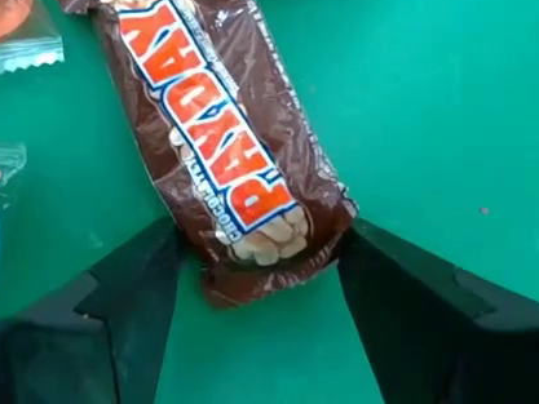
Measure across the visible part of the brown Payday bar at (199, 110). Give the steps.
Physical size: about 3.6 cm
Edges: (136, 143), (282, 69)
Size in pixels = sqrt((282 - 136)^2 + (143 - 69)^2) = 164 px
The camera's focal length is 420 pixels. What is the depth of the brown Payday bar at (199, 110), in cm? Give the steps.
Distance from the camera = focal length * physical size / size in pixels = 420 * 3.6 / 164 = 9.2 cm
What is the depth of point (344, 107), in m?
0.114
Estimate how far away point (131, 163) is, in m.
0.105
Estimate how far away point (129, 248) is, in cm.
8.5
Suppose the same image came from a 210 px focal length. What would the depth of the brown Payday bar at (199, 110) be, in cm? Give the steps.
Distance from the camera = focal length * physical size / size in pixels = 210 * 3.6 / 164 = 4.6 cm
